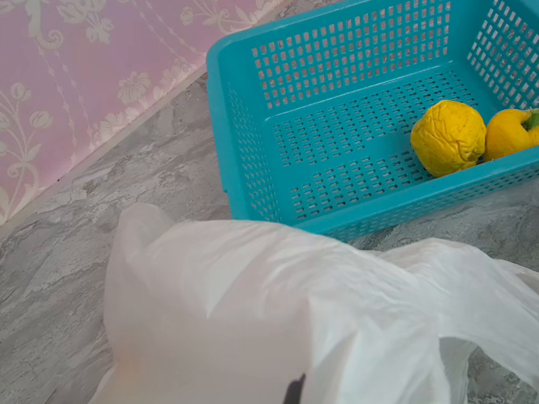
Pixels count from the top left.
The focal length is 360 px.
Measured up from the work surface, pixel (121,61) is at 6cm.
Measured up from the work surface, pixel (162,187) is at 0cm.
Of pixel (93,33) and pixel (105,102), pixel (93,33) is higher.
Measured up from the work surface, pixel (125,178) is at 0cm.
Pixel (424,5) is 8cm above the work surface.
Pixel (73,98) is 6cm above the work surface.
